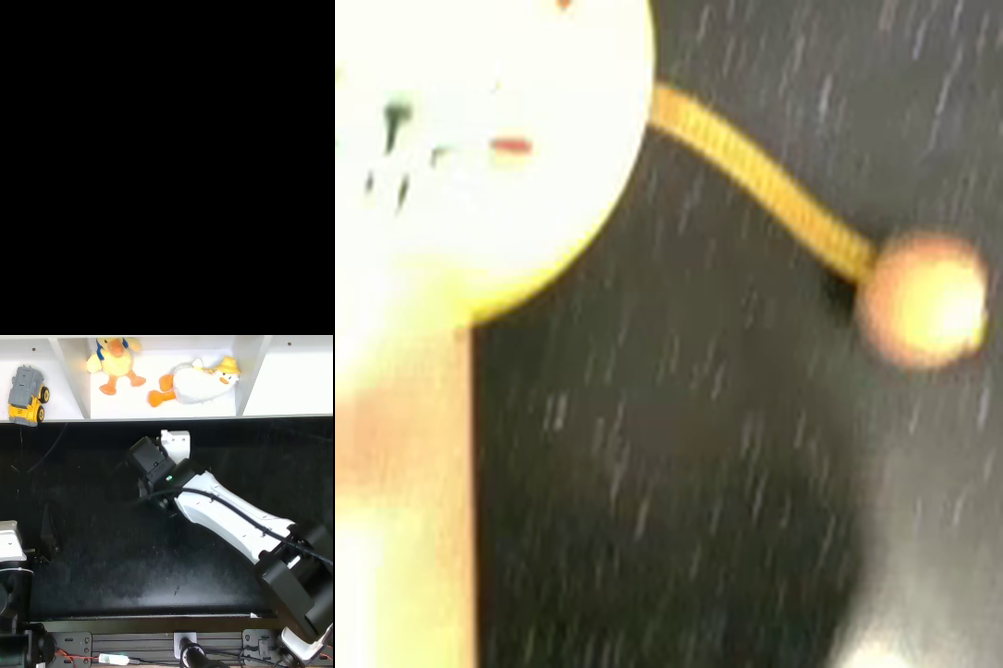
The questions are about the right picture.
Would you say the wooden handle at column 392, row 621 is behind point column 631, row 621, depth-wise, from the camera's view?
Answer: Nope
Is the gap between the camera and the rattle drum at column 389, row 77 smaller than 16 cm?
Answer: Yep
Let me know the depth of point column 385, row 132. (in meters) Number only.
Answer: 0.113
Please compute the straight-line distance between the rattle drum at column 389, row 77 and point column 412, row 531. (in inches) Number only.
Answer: 1.7
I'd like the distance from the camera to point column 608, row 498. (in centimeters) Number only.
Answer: 13.2
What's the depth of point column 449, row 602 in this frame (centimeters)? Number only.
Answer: 11.1
